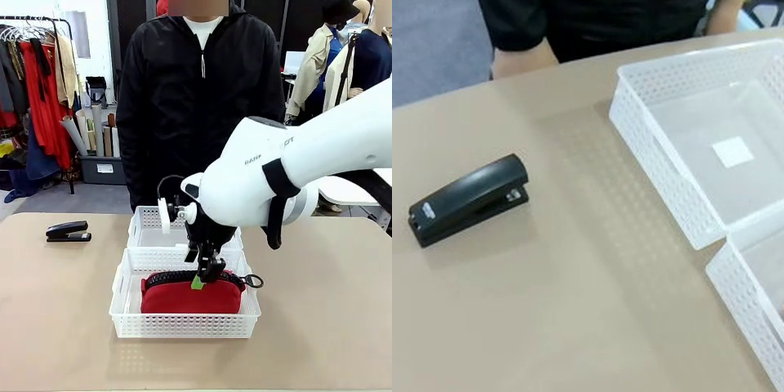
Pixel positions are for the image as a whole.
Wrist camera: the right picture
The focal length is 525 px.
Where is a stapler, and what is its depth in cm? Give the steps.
Pixel: (472, 200)
Edges: (409, 226), (527, 174)
Size in pixels = √((527 - 409)² + (226 - 174)²) = 129 px
Physical size ≈ 11.9 cm
Depth = focal length · physical size / size in pixels = 525 · 11.9 / 129 = 48.4 cm
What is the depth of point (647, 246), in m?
0.55
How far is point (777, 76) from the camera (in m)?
0.68
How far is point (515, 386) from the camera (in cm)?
45.5
